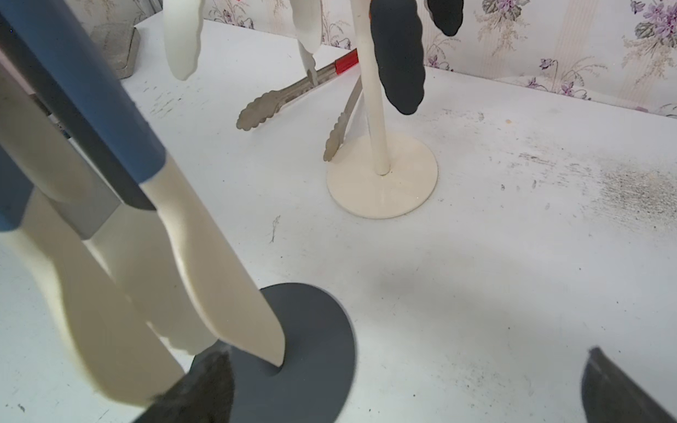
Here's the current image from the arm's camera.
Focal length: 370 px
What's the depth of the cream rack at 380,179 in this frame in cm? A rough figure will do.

Approximately 45 cm

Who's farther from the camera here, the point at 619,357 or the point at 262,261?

The point at 262,261

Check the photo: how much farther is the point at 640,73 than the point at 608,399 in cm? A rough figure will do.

Approximately 39 cm

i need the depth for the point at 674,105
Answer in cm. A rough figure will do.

Approximately 47 cm

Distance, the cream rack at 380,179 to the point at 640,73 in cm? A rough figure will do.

Approximately 43 cm

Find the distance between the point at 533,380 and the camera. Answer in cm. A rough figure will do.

Approximately 30 cm

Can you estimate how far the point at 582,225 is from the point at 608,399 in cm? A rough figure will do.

Approximately 36 cm

